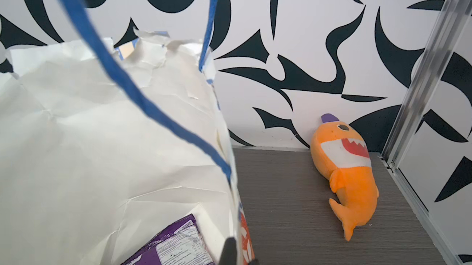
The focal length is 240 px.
- Give me a length estimate for the orange plush toy.
- 9.7 in
